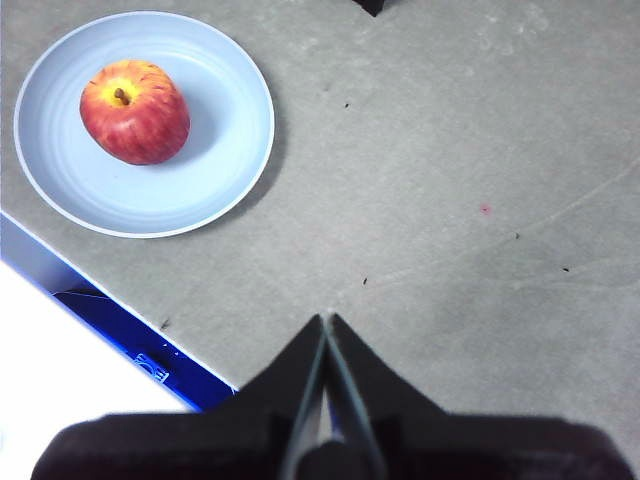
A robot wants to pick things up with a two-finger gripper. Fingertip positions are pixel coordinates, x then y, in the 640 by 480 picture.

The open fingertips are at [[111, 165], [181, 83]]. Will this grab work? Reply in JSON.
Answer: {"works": true}

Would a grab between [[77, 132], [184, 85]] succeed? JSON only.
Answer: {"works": true}

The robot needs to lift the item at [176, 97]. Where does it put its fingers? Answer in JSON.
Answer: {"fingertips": [[79, 141], [195, 96]]}

